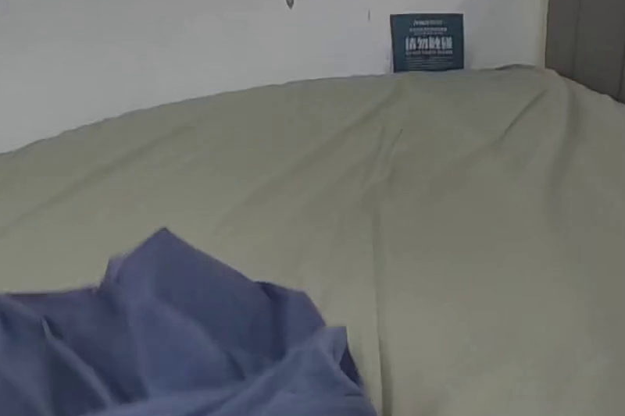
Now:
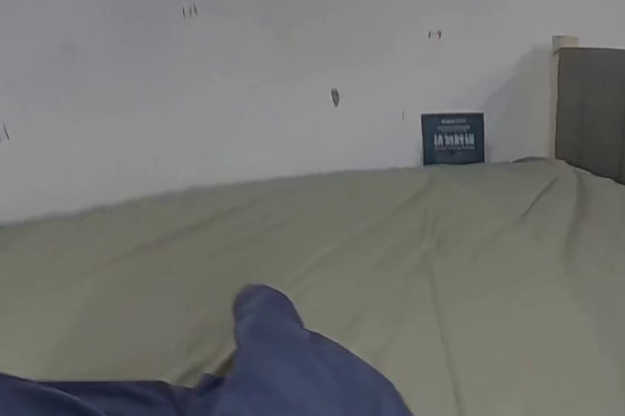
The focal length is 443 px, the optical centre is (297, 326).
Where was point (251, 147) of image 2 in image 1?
[198, 61]
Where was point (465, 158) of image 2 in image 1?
[440, 65]
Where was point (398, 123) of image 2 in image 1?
[363, 25]
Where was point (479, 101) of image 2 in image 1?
[458, 0]
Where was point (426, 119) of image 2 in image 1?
[397, 19]
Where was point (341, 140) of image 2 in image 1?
[300, 46]
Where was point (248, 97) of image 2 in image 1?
[191, 6]
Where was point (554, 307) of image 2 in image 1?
[528, 265]
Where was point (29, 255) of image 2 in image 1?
out of view
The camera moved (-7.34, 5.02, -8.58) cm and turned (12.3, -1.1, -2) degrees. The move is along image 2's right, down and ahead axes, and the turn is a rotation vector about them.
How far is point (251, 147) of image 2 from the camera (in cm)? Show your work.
Match in image 1: (198, 61)
Lens distortion: too large to triangulate
Estimated depth ~ 111.8 cm
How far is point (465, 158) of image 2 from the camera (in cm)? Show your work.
Match in image 1: (440, 65)
Lens distortion: too large to triangulate
Estimated depth ~ 111.1 cm
